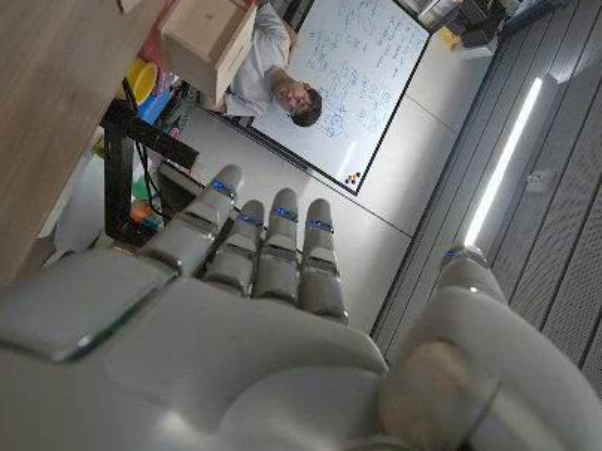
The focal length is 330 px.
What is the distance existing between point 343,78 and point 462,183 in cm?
109.0

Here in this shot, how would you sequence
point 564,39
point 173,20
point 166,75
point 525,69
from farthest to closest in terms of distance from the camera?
1. point 525,69
2. point 564,39
3. point 166,75
4. point 173,20

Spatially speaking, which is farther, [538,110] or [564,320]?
[538,110]

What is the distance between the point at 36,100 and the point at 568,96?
2315mm

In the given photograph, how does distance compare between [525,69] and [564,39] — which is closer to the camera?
[564,39]

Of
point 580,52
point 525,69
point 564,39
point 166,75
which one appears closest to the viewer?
point 166,75

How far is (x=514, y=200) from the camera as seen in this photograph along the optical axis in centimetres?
176.5

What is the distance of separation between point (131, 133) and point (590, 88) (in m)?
2.158

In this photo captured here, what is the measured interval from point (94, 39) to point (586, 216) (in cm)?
177.8

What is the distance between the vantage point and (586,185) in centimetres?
138.6

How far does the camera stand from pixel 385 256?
8.171ft

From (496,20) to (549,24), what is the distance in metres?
0.383

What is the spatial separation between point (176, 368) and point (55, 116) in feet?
1.519

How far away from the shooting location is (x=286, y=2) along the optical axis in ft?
6.468

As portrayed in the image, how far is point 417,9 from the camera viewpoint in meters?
2.209

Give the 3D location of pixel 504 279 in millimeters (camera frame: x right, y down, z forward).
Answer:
(1073, 261, 1612)

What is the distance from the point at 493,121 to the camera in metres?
2.232

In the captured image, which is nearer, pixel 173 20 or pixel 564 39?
pixel 173 20

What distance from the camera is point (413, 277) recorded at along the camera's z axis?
91.50 inches

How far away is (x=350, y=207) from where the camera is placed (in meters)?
2.392

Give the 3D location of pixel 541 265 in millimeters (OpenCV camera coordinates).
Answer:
(1153, 178, 1442)

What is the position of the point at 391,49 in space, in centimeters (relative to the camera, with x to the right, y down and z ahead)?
(61.5, -109.6, 215.1)

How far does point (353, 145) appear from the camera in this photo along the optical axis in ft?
7.050
